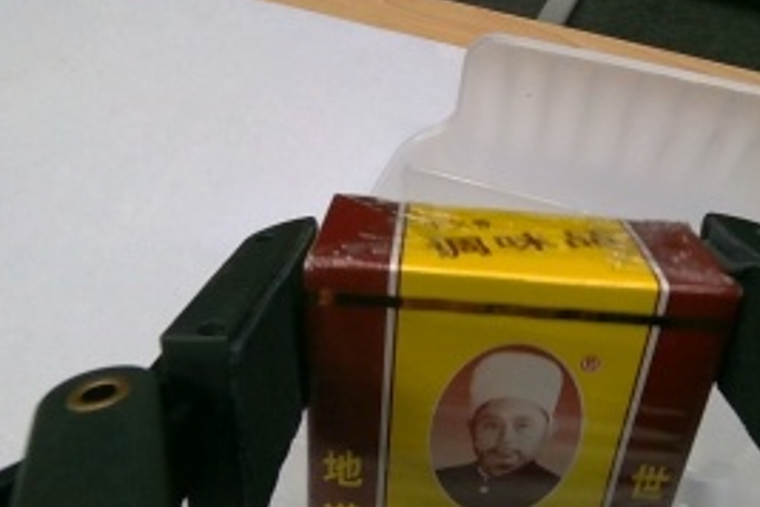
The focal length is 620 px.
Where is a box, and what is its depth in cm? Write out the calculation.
Position in the image: (519, 331)
Edges: (314, 375), (715, 375)
Size in pixels = 715 - 314 = 401 px
Actual size ≈ 5.2 cm
Depth = focal length * actual size / size in pixels = 620 * 5.2 / 401 = 8.0 cm
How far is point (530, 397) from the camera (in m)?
0.083
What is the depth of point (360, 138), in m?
0.311
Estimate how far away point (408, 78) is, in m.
0.342
